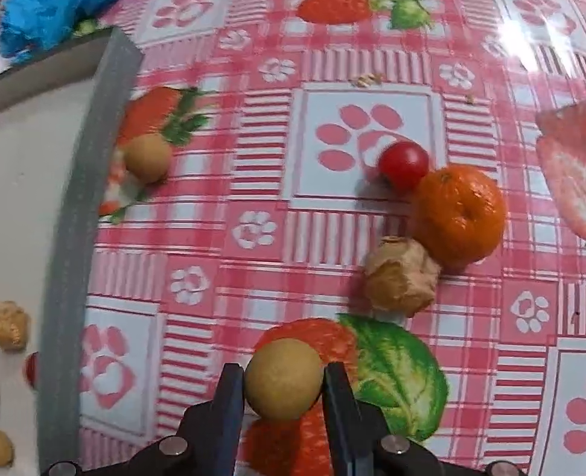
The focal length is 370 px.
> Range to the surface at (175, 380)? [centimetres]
17.0
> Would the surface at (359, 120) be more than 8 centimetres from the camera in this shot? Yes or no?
yes
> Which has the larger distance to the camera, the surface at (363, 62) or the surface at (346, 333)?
surface at (363, 62)
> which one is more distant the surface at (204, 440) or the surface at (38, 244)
surface at (38, 244)
